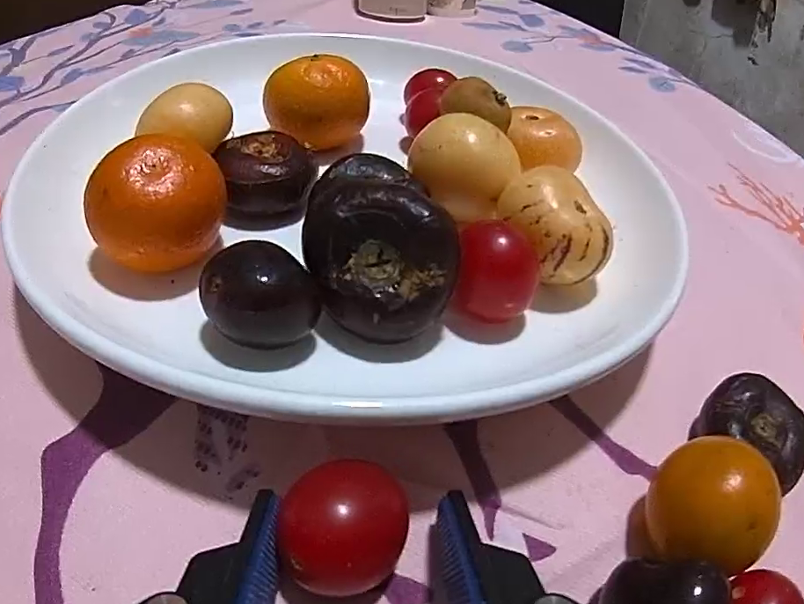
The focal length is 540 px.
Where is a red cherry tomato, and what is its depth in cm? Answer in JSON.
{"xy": [345, 516], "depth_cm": 10.3}
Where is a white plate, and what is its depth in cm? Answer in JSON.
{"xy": [144, 325], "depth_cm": 15.0}
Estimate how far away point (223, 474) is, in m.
0.14
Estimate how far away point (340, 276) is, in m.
0.14
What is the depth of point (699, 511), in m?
0.10
